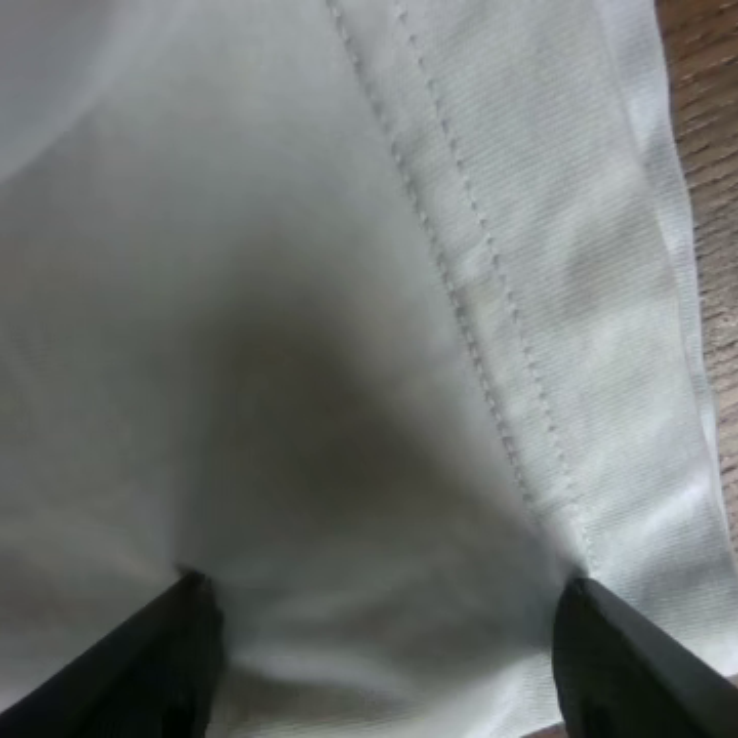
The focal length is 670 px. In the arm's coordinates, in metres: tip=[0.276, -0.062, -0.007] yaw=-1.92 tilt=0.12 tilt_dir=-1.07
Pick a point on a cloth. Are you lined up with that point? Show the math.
Cloth: at (216, 273)
Spot straight below the gripper: (382, 596)
Gap right in the image ≈ -0.021 m
Gap up in the image ≈ 0.048 m
Image right, in the arm's axes = (cos(yaw), sin(yaw)) = (cos(-1.92), sin(-1.92)) = (-0.342, -0.940)
Image up, in the arm's axes = (-sin(yaw), cos(yaw)) = (0.940, -0.342)
Move = gap right × image right + gap up × image up = -0.021 × (-0.342, -0.940) + 0.048 × (0.940, -0.342) = (0.052, 0.003) m
Target = tip + move = (0.276, -0.062) + (0.052, 0.003) = (0.328, -0.059) m
Distance to move = √(0.052² + 0.003²) = 0.052 m
Lined up (within 0.02 m)? 0.052 ≥ 0.02, so no
